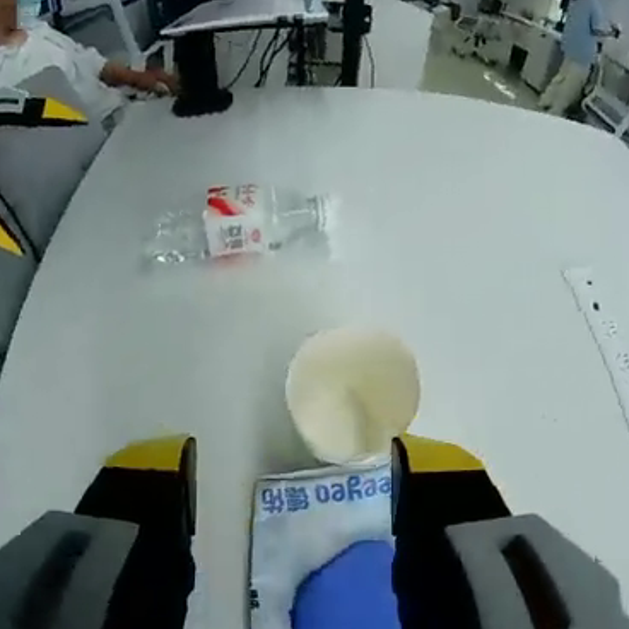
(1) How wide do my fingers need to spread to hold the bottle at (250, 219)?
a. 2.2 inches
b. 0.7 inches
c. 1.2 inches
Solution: a
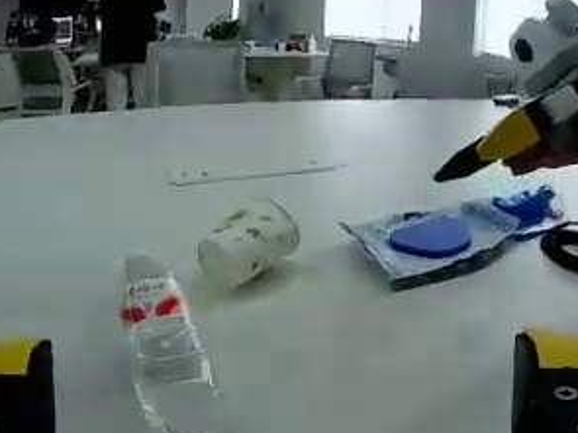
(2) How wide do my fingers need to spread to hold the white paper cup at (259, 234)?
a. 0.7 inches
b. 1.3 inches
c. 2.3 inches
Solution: c
